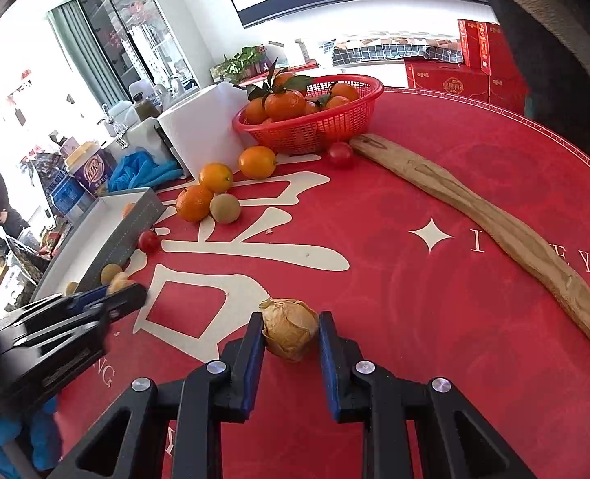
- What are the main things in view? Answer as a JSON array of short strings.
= ["red table covering with white markings", "red plastic basket", "oranges with green leaves", "small round red fruits", "round brownish fruits", "papery tan husked fruit", "long wooden stick", "grey and white tray", "black gripper jaws", "blue gloves or cloth", "red boxes", "green plant"]
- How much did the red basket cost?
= The photo doesn't show what the red basket cost, so I can't tell.
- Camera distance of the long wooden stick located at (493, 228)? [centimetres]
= 12.2
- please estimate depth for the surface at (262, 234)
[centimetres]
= 19.1
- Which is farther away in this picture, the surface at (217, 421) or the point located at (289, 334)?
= point located at (289, 334)
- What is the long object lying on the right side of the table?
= A long wooden stick
